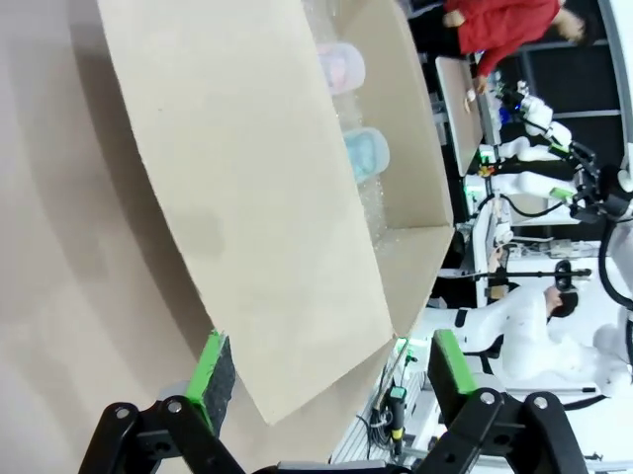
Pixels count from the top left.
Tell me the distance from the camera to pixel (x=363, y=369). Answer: Depth: 46.4 cm.
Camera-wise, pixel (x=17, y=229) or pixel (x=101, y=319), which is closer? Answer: Pixel (x=17, y=229).
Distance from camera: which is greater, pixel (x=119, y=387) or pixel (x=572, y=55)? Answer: It's pixel (x=572, y=55).
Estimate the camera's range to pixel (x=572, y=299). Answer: I'd say 158.7 cm.
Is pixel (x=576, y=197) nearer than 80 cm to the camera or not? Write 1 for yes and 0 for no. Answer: 1
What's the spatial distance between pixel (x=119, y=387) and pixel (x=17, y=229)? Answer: Roughly 11.7 cm.
